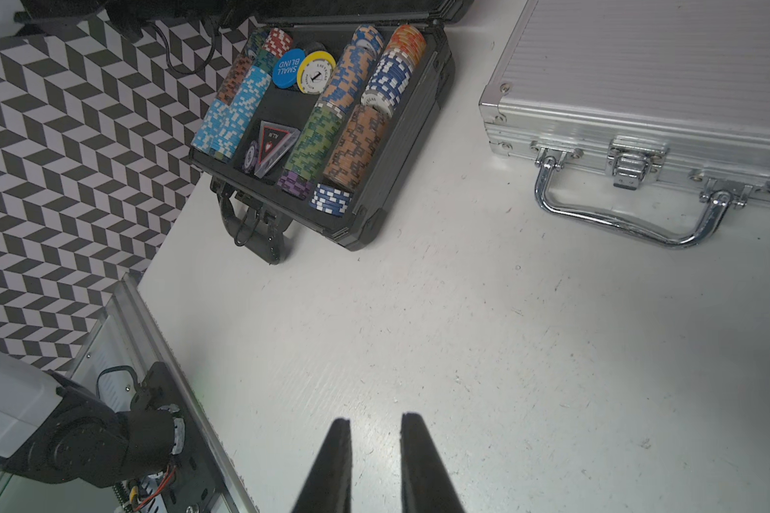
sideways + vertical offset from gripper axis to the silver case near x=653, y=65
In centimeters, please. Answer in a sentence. The in-plane displacement from the gripper axis to the silver case near x=653, y=65 amounts to 17.9 centimeters right and 8.7 centimeters up.
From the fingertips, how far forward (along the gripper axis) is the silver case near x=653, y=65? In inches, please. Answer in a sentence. Measured along the approach axis, the fingertips are short of the silver case near x=653, y=65 by 6.1 inches.
